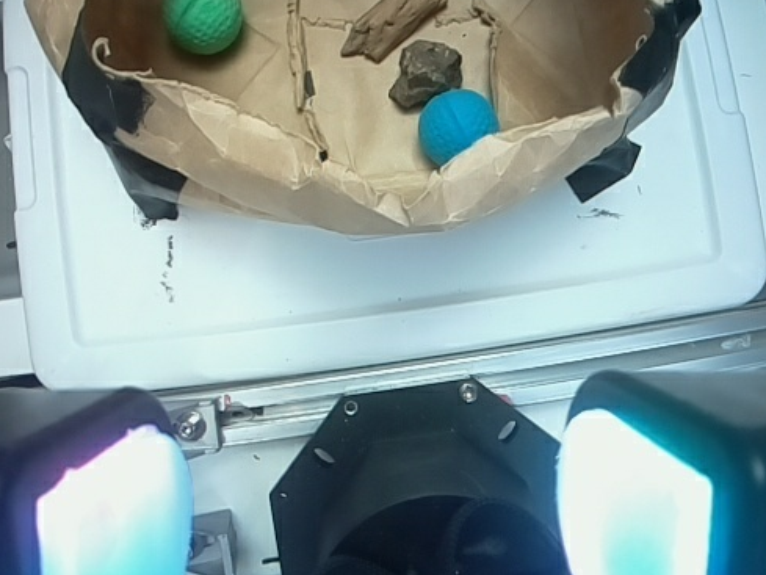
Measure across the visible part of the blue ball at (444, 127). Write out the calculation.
True size ≈ 3.9 cm
Edge pixels: (420, 143), (487, 100)
Apparent size = sqrt((487 - 420)^2 + (143 - 100)^2) = 80 px
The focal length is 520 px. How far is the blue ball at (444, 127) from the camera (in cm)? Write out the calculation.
Depth = focal length * true size / apparent size = 520 * 3.9 / 80 = 25.4 cm
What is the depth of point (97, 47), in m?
0.156
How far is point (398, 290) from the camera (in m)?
0.279
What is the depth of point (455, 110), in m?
0.249
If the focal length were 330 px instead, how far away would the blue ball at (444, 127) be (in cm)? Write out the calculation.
Depth = focal length * true size / apparent size = 330 * 3.9 / 80 = 16.1 cm
